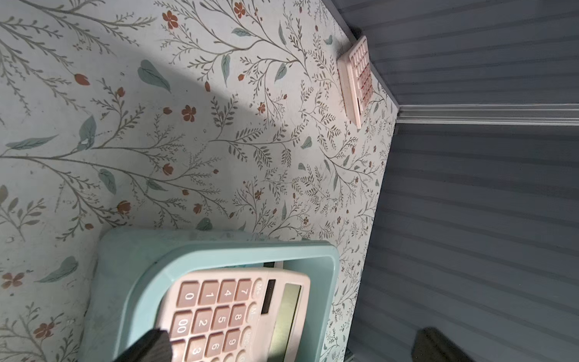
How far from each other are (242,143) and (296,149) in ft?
0.367

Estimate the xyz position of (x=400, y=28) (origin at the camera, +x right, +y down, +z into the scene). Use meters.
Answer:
(0.207, -0.265, 0.498)

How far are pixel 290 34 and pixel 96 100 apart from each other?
0.266 m

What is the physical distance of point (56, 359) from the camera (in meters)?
0.217

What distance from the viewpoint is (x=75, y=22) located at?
203mm

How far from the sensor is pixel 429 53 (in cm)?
54.7

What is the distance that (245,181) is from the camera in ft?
1.160

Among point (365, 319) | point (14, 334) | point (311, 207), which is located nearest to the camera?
point (14, 334)

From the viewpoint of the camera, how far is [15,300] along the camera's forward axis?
0.194 m

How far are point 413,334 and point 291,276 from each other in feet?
2.088

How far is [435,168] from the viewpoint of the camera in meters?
0.746

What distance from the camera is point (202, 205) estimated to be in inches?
12.10

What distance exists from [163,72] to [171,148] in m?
0.069

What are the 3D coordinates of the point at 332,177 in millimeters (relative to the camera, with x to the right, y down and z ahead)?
(87, -6, 526)

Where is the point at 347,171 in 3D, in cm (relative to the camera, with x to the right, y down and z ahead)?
(12.8, -1.9, 57.1)

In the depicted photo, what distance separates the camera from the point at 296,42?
0.391m

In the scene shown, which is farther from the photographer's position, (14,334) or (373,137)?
(373,137)

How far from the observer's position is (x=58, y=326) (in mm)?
216

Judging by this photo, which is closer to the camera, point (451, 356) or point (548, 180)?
point (451, 356)

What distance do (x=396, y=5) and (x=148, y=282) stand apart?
0.522 meters

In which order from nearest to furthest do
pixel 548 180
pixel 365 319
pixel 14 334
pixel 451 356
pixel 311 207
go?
pixel 451 356 < pixel 14 334 < pixel 311 207 < pixel 548 180 < pixel 365 319

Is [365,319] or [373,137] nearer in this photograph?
[373,137]

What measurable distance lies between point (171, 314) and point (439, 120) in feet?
2.676
